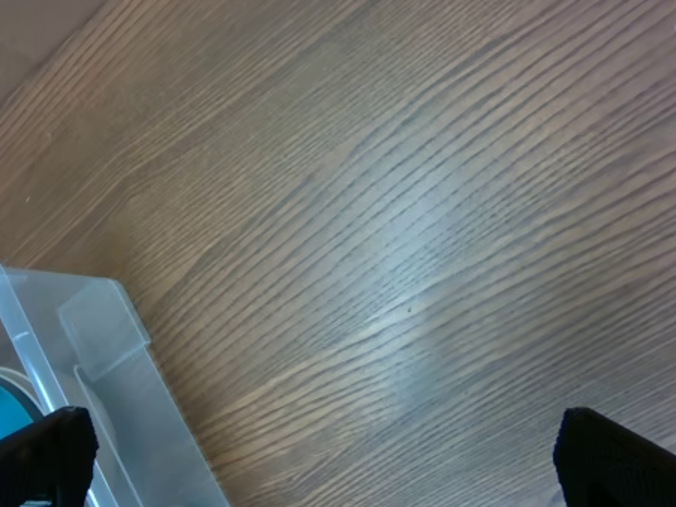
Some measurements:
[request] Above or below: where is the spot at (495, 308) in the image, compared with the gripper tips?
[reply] above
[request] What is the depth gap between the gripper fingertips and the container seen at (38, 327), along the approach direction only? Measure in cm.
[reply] 19.4 cm
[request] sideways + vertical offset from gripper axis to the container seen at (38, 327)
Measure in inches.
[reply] left by 7.2 in, down by 4.0 in
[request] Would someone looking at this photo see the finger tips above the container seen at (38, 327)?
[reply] no
